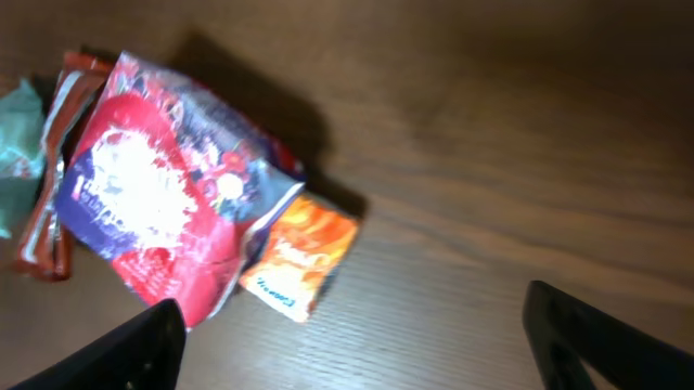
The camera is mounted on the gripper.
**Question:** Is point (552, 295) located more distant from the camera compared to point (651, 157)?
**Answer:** no

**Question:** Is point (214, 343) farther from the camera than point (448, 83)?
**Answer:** yes

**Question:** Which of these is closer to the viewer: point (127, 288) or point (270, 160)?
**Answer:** point (270, 160)

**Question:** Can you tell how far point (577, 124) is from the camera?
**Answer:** 0.210 m

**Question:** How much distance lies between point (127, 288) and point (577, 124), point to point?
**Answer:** 0.341 m

